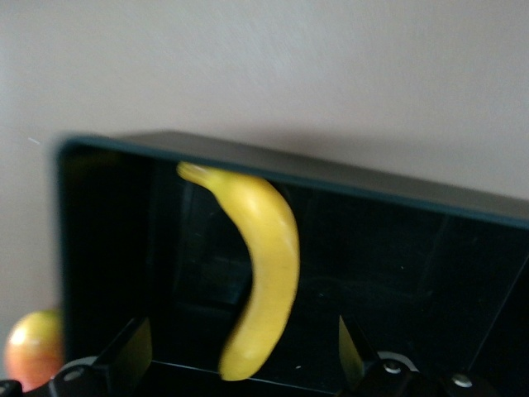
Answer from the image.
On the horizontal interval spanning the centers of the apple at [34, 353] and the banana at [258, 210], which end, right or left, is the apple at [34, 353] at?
left

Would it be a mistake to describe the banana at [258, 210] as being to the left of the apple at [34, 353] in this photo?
yes

